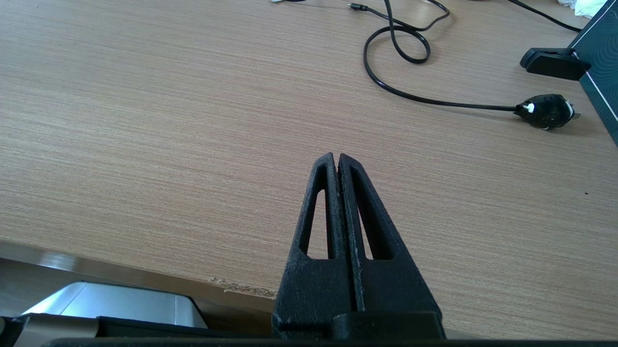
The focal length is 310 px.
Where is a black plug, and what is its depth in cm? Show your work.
Location: (546, 110)
Edge pixels: (536, 96), (554, 128)
Size in the image = sqrt((554 - 536)**2 + (128 - 96)**2) = 37 px
Physical size ~ 3.6 cm
Depth = focal length * physical size / size in the image = 310 * 3.6 / 37 = 30.2 cm
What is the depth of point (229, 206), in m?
0.215
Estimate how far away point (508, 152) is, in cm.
27.6
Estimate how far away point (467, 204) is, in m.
0.236
